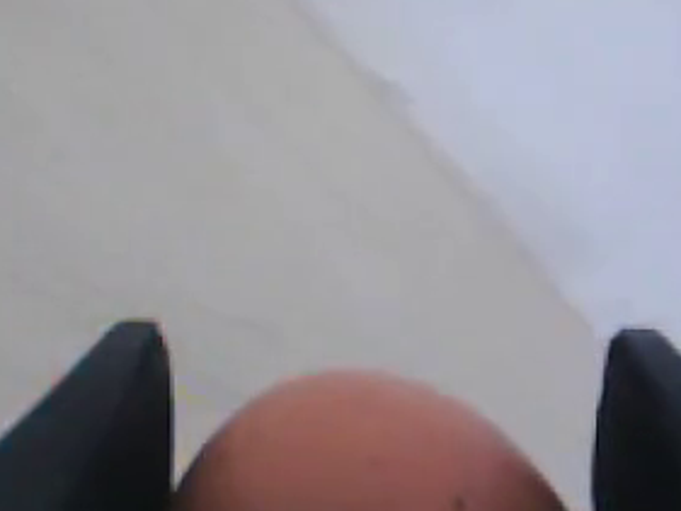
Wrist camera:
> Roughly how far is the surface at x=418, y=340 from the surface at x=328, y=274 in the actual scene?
46mm.
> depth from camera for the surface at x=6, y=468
92mm.
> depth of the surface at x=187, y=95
406mm.
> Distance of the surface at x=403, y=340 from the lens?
446mm.
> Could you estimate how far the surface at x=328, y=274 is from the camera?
431mm.
